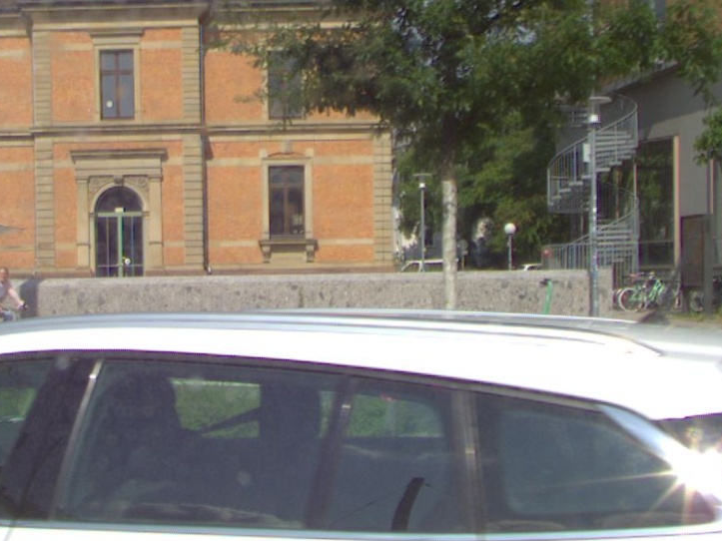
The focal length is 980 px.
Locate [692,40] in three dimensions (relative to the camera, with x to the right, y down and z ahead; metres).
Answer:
(2.18, -1.49, 7.27)

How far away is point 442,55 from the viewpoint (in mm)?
7850

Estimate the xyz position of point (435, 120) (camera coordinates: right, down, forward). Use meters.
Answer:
(0.53, -1.11, 7.80)

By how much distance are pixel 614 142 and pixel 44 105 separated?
19.8 metres

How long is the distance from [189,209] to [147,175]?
1.93 m

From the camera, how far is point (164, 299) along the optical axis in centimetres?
1828

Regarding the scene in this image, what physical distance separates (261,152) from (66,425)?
1296 inches

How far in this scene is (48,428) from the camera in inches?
149

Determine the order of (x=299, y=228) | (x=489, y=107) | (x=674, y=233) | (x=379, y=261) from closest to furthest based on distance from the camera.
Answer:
(x=489, y=107) < (x=674, y=233) < (x=379, y=261) < (x=299, y=228)

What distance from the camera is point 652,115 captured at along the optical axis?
118 ft

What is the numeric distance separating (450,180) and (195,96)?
93.1ft

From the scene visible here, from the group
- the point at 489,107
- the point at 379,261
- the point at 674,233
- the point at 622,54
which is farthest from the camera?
the point at 379,261

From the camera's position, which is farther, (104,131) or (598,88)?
(104,131)

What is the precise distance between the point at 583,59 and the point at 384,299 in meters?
11.7

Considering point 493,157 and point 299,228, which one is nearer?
point 493,157

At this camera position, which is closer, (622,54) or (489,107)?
(622,54)

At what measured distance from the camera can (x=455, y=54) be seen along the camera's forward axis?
783cm

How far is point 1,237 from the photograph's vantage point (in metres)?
34.5

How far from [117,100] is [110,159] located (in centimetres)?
212

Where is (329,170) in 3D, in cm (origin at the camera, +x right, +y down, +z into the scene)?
(-128, -355, 3671)

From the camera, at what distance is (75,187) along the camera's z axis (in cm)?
3432

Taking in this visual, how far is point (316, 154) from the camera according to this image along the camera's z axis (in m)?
36.6

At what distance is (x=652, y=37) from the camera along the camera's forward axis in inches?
287
